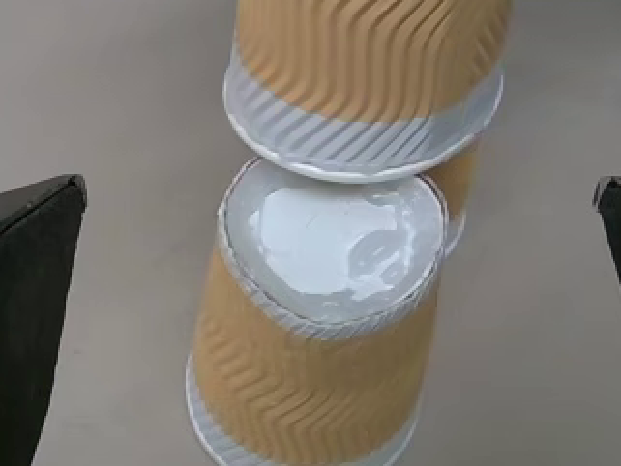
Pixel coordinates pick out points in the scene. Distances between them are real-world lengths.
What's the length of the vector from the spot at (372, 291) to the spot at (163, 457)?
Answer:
The straight-line distance between the spot at (372, 291) and the spot at (163, 457) is 0.090 metres.
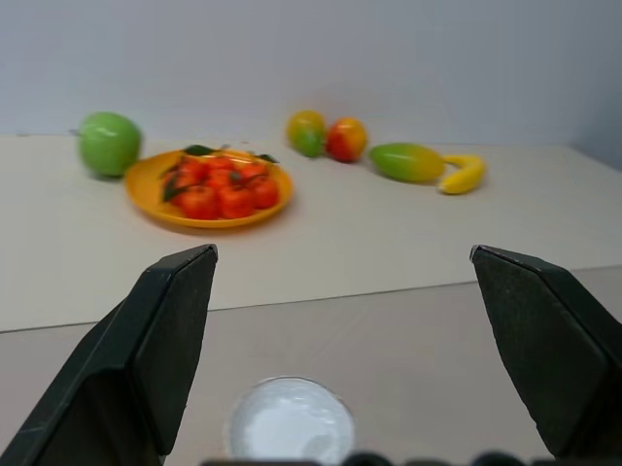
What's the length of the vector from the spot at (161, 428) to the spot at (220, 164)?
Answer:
The straight-line distance between the spot at (161, 428) and the spot at (220, 164) is 0.416 metres.
